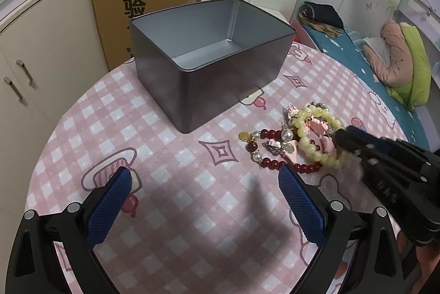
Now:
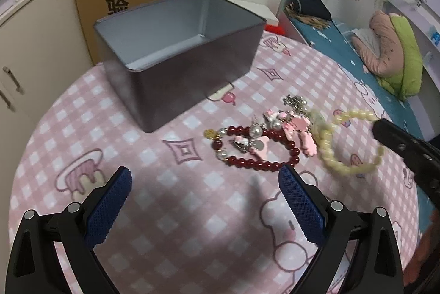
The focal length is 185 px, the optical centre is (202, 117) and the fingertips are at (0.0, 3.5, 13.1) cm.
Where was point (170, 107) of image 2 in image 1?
[205, 109]
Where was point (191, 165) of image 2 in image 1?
[228, 166]
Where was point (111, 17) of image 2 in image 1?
[145, 15]
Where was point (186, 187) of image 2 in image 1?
[223, 188]
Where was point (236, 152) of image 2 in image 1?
[268, 154]
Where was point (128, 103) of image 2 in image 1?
[164, 102]
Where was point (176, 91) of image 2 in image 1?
[211, 94]
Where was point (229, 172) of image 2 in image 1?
[263, 173]
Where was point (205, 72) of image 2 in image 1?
[235, 76]
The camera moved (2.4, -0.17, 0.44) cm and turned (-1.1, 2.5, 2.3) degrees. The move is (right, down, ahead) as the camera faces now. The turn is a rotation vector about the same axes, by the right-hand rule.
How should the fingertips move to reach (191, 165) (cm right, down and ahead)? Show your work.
Match in image 1: (228, 166)
Lens distortion: small
Without the rotation = (228, 166) rotated by (1.1, -2.5, -2.3) degrees = (222, 161)
Parallax in x = 222 - 191 = 31 px
Pixels from centre = 222 - 202 = 20 px
Depth = (focal length * move right - pixels from centre * move ahead) / parallax = (185 * 2.4 - 20 * 0.44) / 31 = (444 - 8.8) / 31 = 435.2 / 31 = 14.0 cm
Right of the camera = (x - centre x) * depth / focal length = (191 - 202) * 14.0 / 185 = -0.8 cm
Down from the camera = (y - centre y) * depth / focal length = (165 - 117) * 14.0 / 185 = 3.6 cm
From the fingertips = (right, down, depth) - fingertips = (-0.8, 3.6, 14.0) - (0.0, 3.5, 13.1) = (-0.8, 0.1, 0.9) cm
Between the fingers? maybe
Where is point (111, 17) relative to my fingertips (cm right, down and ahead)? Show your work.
Match in image 1: (145, 15)
Lens distortion: too large to triangulate
Depth by eye ≈ 13.6 cm
Right of the camera ≈ -8.4 cm
Down from the camera ≈ -9.3 cm
From the fingertips = (right, down, depth) - fingertips = (-8.4, -9.3, 13.6) - (0.0, 3.5, 13.1) = (-8.4, -12.8, 0.5) cm
Between the fingers? no
